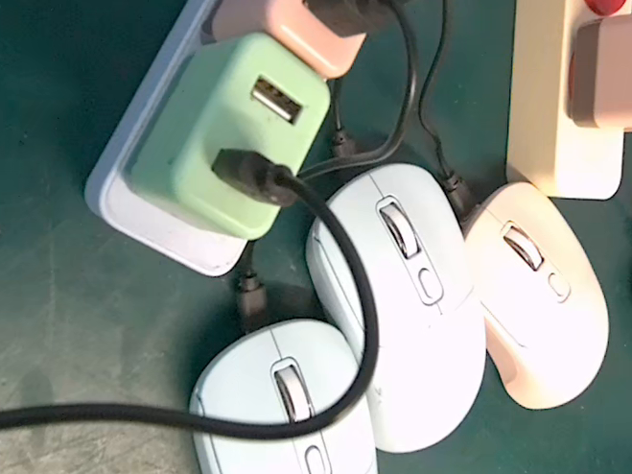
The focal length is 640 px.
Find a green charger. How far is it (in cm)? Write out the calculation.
Position in the image: (250, 101)
Edge pixels: (187, 220), (279, 44)
Span in pixels = √((279 − 187)² + (220 − 44)²) = 199 px
Real span ≈ 4.2 cm
Depth = focal length × real span ÷ span in pixels = 640 × 4.2 ÷ 199 = 13.5 cm
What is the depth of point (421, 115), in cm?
25.8
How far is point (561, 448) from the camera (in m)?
0.324
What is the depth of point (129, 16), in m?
0.194
